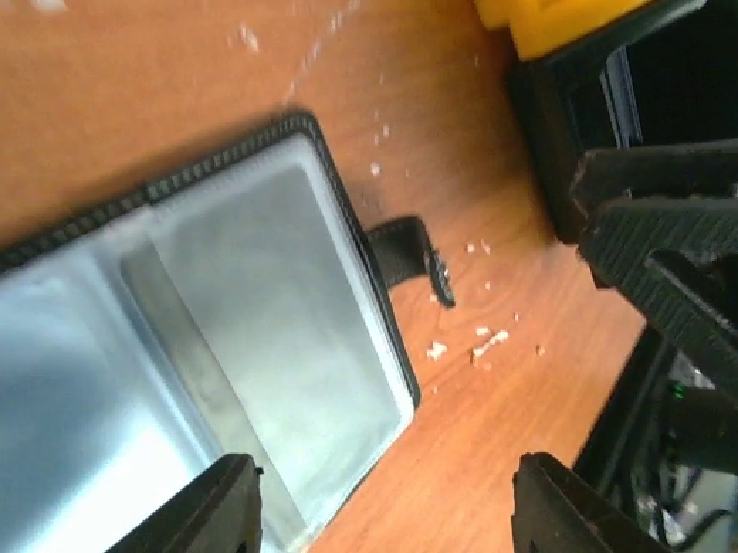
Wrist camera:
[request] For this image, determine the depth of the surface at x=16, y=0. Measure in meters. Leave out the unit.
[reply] 0.105
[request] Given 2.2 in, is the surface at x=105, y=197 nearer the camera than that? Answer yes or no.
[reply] no
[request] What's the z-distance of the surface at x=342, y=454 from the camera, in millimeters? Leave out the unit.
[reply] 154
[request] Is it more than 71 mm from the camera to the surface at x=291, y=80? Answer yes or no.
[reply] yes
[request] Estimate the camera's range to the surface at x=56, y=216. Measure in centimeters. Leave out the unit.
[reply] 10.9
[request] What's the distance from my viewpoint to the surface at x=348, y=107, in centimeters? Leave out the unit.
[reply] 17.4
